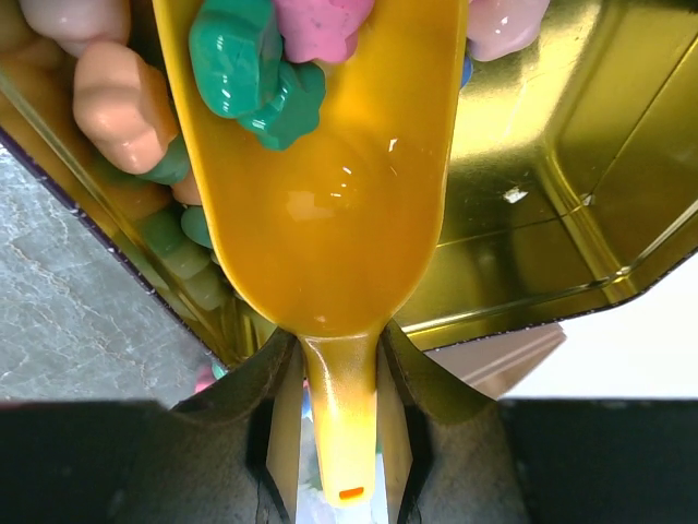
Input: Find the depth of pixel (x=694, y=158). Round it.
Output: 14 centimeters
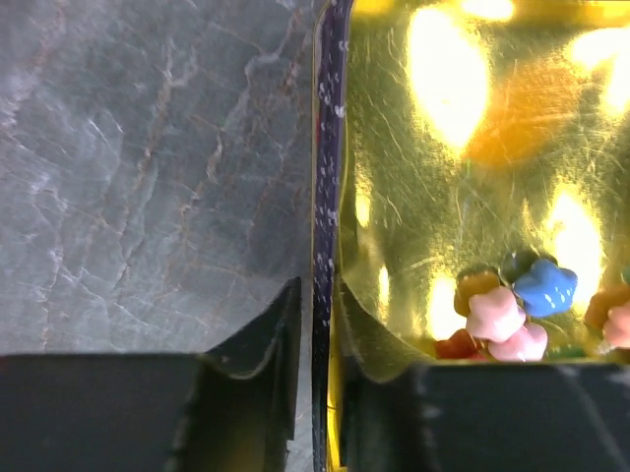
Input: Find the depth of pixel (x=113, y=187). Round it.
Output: 14 centimeters
